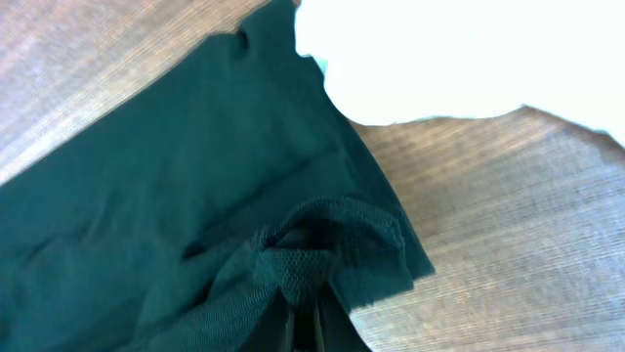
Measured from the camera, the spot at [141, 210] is nineteen centimetres away.
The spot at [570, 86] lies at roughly twelve centimetres from the camera.
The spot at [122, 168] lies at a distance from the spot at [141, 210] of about three centimetres.
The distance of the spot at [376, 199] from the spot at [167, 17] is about sixteen centimetres.
